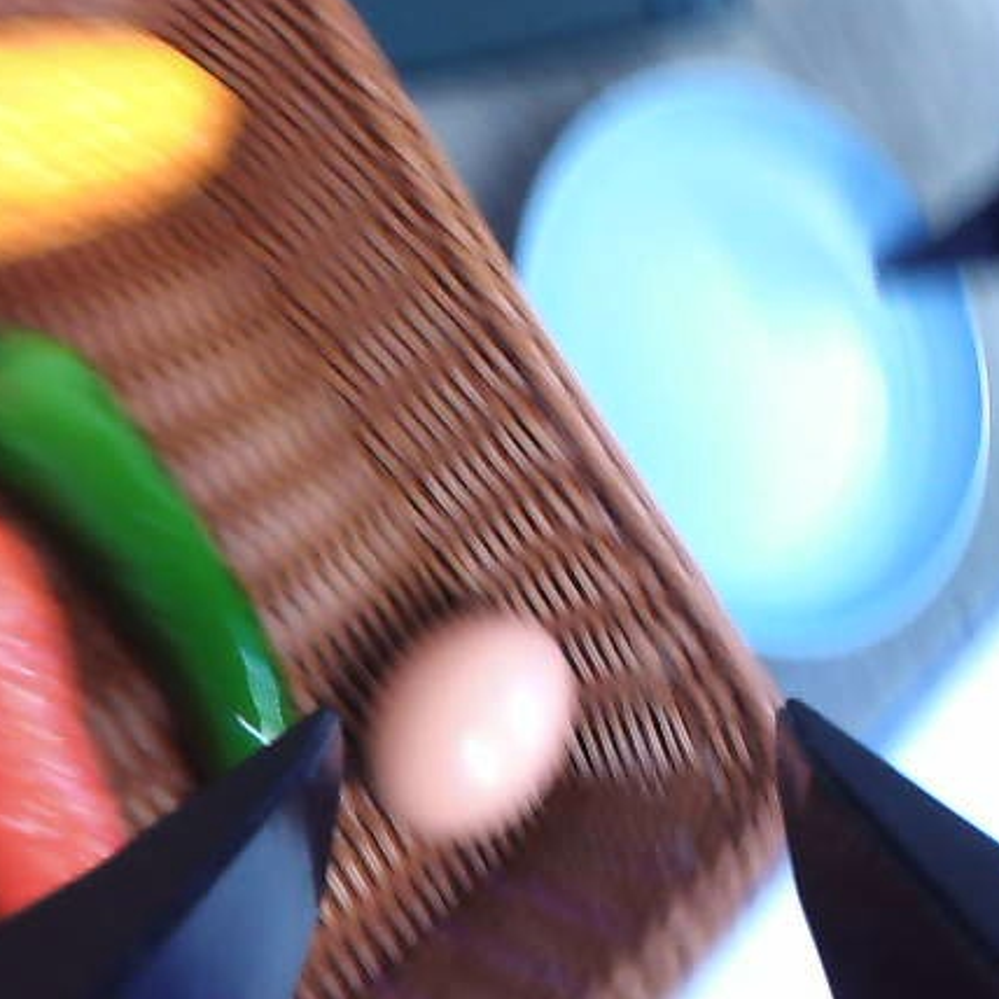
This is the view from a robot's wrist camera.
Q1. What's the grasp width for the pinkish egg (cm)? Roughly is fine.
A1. 6cm

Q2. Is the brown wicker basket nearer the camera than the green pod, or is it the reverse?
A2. the green pod

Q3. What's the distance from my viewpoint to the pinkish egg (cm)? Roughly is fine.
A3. 25cm

